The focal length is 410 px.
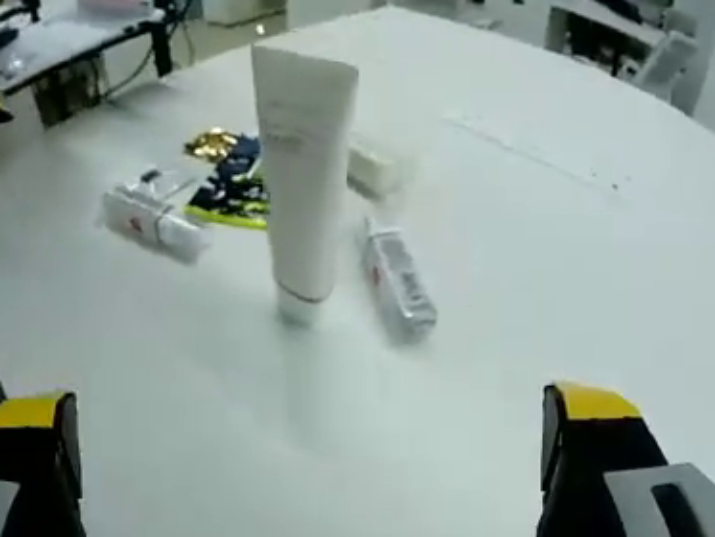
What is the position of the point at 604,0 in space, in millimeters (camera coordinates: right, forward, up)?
(1908, 2090, 1837)

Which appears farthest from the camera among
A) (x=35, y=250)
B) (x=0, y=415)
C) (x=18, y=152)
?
(x=18, y=152)

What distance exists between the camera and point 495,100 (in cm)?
58.6

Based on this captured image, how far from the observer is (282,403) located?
25.0cm

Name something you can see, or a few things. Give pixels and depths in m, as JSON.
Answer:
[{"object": "white tube", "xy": [305, 181], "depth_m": 0.201}]

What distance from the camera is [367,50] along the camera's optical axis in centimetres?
71.0

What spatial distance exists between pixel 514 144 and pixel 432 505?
0.442 m

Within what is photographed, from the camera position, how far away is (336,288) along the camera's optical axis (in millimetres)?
317

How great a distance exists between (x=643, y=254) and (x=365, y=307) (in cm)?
31.9

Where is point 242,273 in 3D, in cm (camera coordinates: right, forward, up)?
(-9.2, 32.0, -0.5)

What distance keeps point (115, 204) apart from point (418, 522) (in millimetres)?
354

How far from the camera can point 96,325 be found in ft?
0.880

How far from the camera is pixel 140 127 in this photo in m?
0.471

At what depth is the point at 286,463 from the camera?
0.223 metres

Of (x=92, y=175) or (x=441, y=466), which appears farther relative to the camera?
(x=92, y=175)

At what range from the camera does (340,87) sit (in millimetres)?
161

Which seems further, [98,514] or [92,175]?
[92,175]

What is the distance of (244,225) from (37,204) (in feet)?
0.853
